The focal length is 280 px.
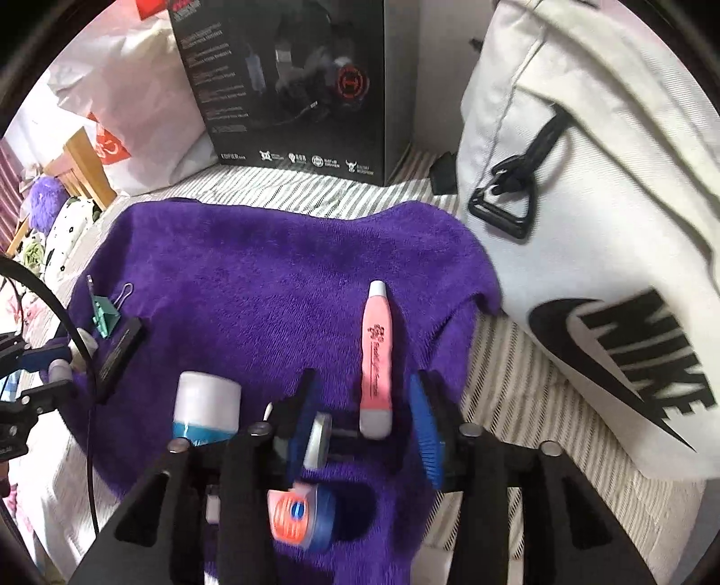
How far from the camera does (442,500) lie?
0.117 m

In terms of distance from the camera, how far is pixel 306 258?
17.6 cm

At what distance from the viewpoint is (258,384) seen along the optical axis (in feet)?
0.483

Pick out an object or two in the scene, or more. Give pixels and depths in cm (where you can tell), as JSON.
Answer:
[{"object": "NIKE bag", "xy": [608, 225]}, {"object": "pink pen", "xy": [377, 356], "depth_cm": 14.1}]

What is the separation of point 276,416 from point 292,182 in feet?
0.753

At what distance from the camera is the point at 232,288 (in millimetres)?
179

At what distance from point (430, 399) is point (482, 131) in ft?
0.419

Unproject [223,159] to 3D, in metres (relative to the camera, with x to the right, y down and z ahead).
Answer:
(-0.169, -0.174, 0.263)

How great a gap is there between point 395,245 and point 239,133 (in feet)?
0.709

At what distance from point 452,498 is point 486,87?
0.213m

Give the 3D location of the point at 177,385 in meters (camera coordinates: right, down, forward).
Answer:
(-0.124, 0.052, 0.146)

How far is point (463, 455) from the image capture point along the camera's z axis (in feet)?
0.229

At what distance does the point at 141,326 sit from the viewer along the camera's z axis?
0.158m

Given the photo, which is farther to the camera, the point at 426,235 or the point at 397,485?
the point at 426,235

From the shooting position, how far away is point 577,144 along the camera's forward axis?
7.3 centimetres

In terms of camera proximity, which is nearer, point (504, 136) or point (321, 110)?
point (504, 136)

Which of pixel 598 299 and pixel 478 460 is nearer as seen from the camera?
pixel 478 460

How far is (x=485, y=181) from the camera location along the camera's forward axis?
11.7 cm
